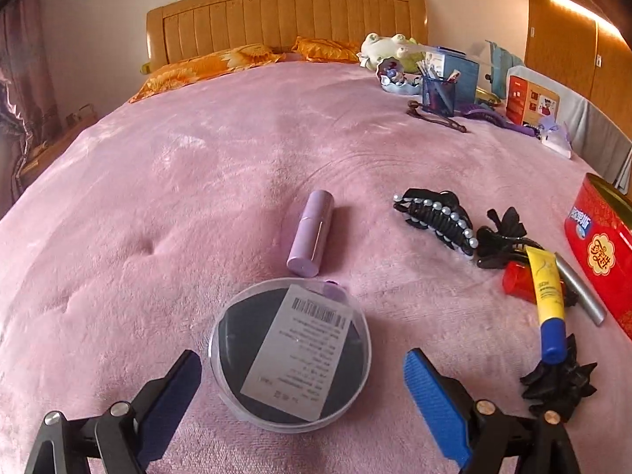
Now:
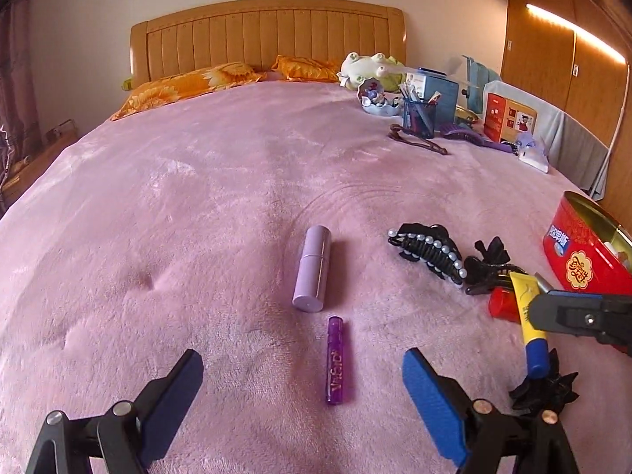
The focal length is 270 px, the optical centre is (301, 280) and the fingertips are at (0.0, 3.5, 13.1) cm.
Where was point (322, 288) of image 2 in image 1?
[318, 251]
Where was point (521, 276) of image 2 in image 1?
[537, 251]
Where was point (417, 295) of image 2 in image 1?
[422, 263]
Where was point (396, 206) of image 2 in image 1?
[407, 175]
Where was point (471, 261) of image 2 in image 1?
[484, 232]
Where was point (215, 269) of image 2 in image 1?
[213, 233]
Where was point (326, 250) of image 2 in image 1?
[327, 214]
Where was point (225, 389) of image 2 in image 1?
[206, 351]
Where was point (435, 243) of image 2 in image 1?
[443, 209]
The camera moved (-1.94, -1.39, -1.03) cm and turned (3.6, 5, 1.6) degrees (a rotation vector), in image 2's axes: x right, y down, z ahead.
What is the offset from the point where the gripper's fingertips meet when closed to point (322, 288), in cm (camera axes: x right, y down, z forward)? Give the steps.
Match in image 1: (318, 251)
Lens distortion: small
Corrected for the turn = (318, 251) rotated by (-3.6, -5, -1.6) degrees = (294, 268)
Shift in x = 294 - 322 = -28 px
Pixels from centre = 294 - 301 = -7 px
Depth = (focal length * move right - pixels from centre * move ahead) / shift = (270 * (-1.94) - (-7) * (-1.03)) / (-28) = (-523.8 - 7.21) / (-28) = -531.01 / (-28) = 19.0 cm
Right of the camera = (x - centre x) * depth / focal length = (322 - 301) * 19.0 / 270 = 1.5 cm
Down from the camera = (y - centre y) * depth / focal length = (288 - 280) * 19.0 / 270 = 0.6 cm
From the fingertips = (right, down, depth) - fingertips = (1.5, 0.6, 19.0) - (0.0, 3.5, 13.1) = (1.5, -2.9, 5.9) cm
Is that point where the fingertips would close? no
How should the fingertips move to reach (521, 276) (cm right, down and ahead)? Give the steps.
Match in image 1: (537, 251)
Lens distortion: too large to triangulate
Depth: about 17.1 cm
Right of the camera: about 18.5 cm
Down from the camera: about -0.3 cm
From the fingertips = (right, down, depth) - fingertips = (18.5, -0.3, 17.1) - (0.0, 3.5, 13.1) = (18.5, -3.8, 4.0) cm
Is that point where the fingertips would close? no
